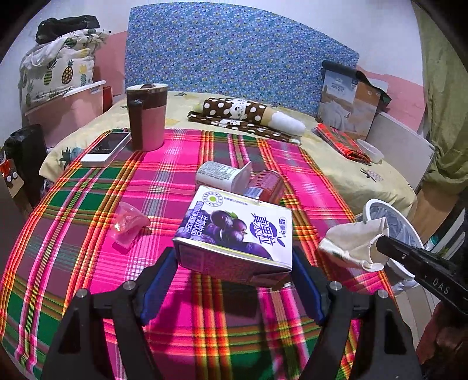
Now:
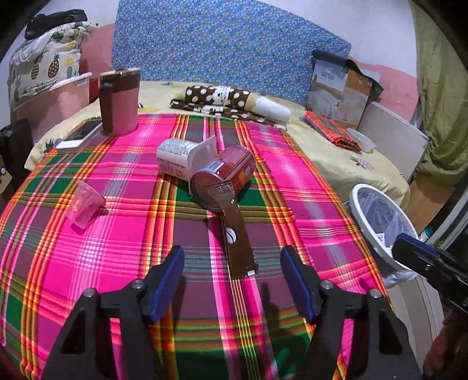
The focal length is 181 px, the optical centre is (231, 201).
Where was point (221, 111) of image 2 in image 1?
[238, 125]
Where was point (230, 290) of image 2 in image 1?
[271, 300]
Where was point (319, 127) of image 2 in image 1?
[331, 140]
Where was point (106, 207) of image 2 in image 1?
[149, 227]
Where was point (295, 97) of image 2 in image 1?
[305, 108]
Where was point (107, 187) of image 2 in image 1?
[146, 207]
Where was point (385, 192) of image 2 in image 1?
[393, 204]
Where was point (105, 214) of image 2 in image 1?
[149, 234]
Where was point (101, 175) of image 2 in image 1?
[136, 193]
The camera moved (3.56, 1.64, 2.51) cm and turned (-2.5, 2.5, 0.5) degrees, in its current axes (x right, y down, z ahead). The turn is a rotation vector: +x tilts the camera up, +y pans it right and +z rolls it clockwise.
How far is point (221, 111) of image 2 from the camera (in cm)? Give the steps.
Same point in image 1: (238, 125)
Lens distortion: too large to triangulate
Estimated depth: about 66.4 cm
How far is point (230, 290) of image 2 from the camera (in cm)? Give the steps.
Same point in image 1: (271, 300)
Lens distortion: too large to triangulate
Estimated depth: about 14.1 cm
